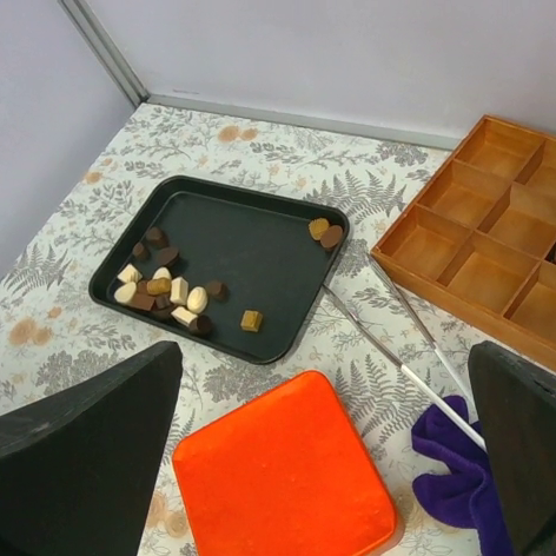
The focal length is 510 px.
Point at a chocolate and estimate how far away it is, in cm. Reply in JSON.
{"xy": [154, 235], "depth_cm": 77.2}
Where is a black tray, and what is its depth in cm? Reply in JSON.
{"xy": [237, 229], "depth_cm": 75.3}
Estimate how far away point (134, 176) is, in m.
0.873
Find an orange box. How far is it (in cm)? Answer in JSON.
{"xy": [283, 488], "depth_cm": 48.7}
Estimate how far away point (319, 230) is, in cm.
69.2
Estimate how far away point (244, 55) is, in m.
0.791
